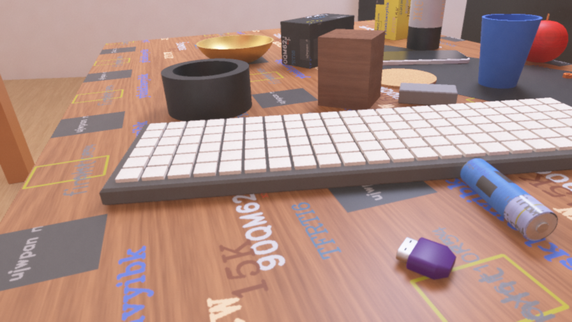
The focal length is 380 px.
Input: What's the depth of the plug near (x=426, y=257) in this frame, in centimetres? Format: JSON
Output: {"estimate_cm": 20.6}
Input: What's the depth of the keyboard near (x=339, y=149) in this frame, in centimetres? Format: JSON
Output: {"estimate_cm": 31.1}
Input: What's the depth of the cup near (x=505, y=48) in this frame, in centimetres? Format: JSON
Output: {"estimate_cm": 46.6}
